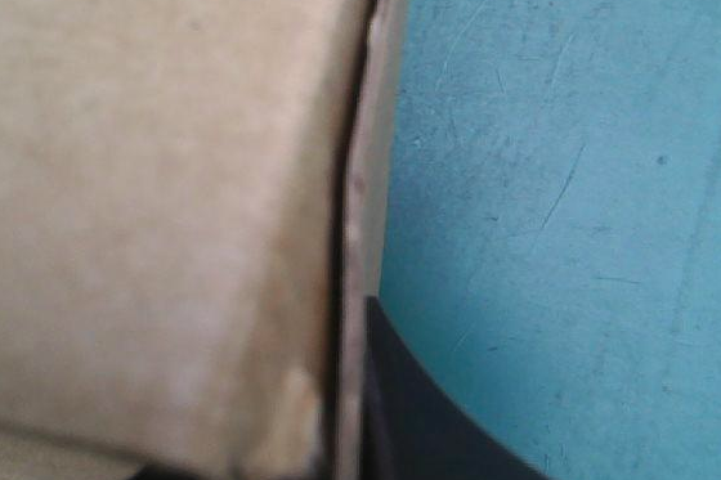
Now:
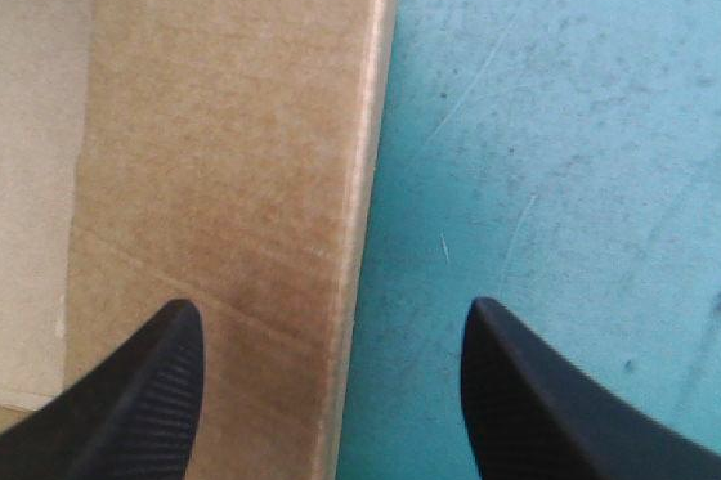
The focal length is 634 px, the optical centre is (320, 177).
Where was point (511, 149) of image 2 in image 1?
[551, 3]
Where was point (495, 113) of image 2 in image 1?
out of view
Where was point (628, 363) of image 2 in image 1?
[660, 159]
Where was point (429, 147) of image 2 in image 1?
[485, 6]
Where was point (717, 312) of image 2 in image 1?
out of view
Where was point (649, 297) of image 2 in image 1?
[672, 105]
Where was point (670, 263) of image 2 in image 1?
[685, 77]
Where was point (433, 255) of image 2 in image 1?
[491, 86]
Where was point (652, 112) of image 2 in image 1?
out of view
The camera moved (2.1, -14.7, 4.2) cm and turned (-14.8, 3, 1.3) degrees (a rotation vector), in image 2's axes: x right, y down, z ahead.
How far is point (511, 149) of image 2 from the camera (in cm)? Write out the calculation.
In image 1: (551, 3)
Lens distortion: small
With the camera's turn undone = (551, 3) rotated by (14.8, -3, -1.3) degrees = (532, -191)
Shift in y = -191 − 149 = -340 px
Pixels from centre = -191 − 177 = -368 px
Depth = (focal length × move down − pixels from centre × move ahead) / shift = (634 × (-14.7) − (-368) × 4.2) / (-340) = (-9319.8 − (-1545.6)) / (-340) = -7774.2 / (-340) = 22.9 cm
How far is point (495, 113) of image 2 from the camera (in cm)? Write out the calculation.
In image 1: out of view, so can't triangulate
Estimated depth ≈ 23.0 cm
